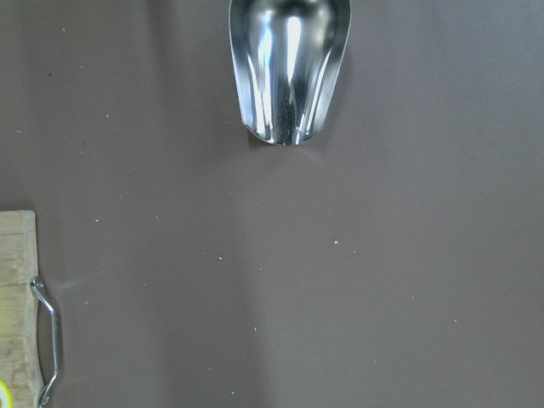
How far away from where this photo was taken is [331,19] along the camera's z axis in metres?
0.32

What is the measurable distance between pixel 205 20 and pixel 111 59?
93 millimetres

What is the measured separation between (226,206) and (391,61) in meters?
0.19

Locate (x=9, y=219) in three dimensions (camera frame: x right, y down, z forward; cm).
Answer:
(-23.4, 1.5, 34.8)

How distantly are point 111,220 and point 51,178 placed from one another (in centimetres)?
6.9

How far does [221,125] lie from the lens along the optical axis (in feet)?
1.16

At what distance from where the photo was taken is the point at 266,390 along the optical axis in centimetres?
34.6

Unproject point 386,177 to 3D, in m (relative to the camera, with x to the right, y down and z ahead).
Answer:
(0.099, -0.022, 0.344)

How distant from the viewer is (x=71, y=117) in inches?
14.26

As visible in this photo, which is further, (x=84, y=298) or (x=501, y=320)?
(x=84, y=298)

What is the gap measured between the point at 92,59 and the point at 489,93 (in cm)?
35.7

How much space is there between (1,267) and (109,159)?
0.13 metres

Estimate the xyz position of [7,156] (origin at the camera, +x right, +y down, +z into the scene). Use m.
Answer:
(-0.248, -0.043, 0.365)

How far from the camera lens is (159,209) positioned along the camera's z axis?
356 mm

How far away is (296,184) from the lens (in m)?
0.35

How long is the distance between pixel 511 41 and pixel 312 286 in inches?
10.80

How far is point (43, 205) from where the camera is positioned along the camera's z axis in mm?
362

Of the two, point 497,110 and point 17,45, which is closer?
point 497,110

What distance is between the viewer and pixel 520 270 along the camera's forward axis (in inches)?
13.21

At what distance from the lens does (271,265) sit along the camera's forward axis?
0.35 metres
